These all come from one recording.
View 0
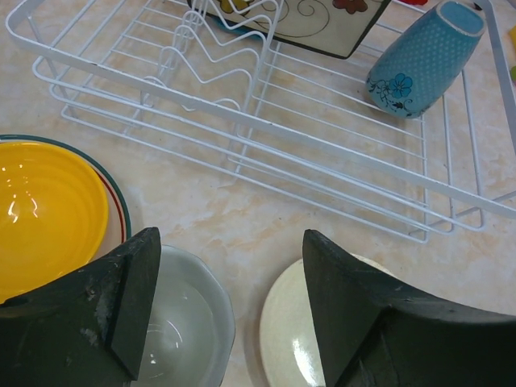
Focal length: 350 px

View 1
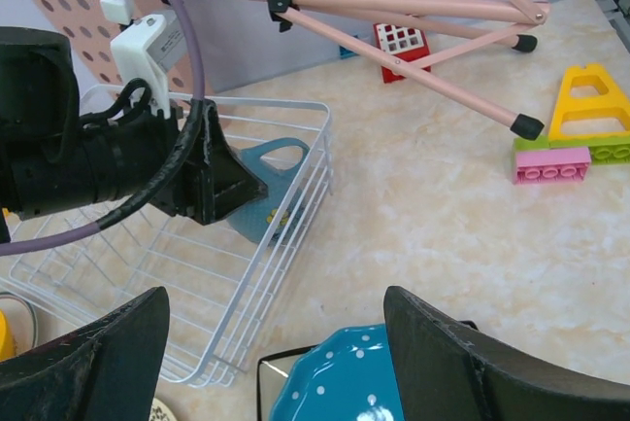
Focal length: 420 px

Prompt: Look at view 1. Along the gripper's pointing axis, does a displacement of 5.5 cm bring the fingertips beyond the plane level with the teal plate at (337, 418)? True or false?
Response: True

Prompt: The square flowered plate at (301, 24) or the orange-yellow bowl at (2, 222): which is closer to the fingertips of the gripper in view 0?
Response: The orange-yellow bowl

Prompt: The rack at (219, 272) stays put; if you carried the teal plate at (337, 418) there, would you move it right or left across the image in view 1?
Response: Left

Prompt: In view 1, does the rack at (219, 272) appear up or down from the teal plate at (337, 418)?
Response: Up

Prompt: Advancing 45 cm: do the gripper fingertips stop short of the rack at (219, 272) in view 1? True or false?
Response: False

